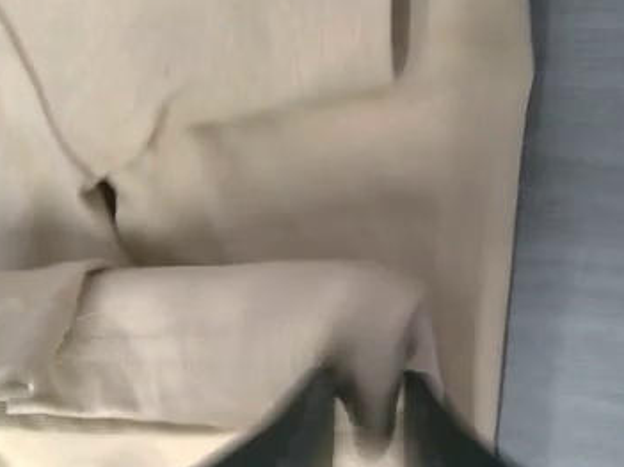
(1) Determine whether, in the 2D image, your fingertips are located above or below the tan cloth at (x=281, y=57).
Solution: below
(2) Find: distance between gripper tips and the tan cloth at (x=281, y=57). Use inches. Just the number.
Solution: 3.2
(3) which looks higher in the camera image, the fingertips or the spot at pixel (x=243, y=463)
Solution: the fingertips
